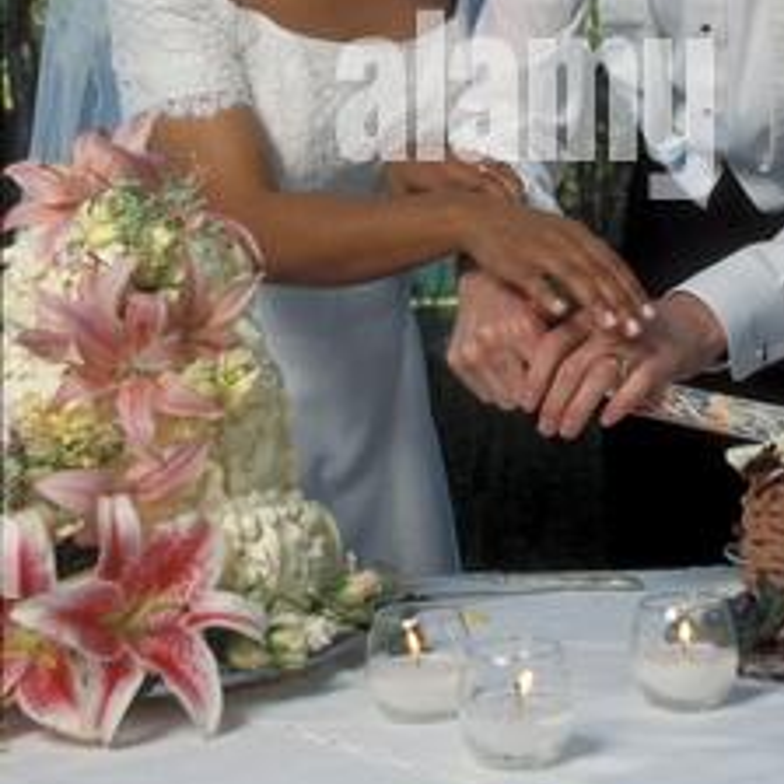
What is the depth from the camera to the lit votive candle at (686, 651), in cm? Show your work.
Edges: (686, 592), (686, 711)
Real span across the line of sight ≈ 8.2 cm
Apparent span = 711 - 592 = 119 px
Focal length ≈ 2330 px
Depth = focal length · real span / apparent span = 2330 · 8.2 / 119 = 160.6 cm
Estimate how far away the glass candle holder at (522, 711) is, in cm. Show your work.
Edges: (517, 639), (517, 768)
Real span across the line of sight ≈ 8.2 cm
Apparent span = 768 - 639 = 129 px
Depth = focal length · real span / apparent span = 2330 · 8.2 / 129 = 148.1 cm
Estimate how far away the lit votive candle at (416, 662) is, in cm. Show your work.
Edges: (416, 604), (416, 722)
Real span across the line of sight ≈ 8.1 cm
Apparent span = 722 - 604 = 118 px
Depth = focal length · real span / apparent span = 2330 · 8.1 / 118 = 159.9 cm
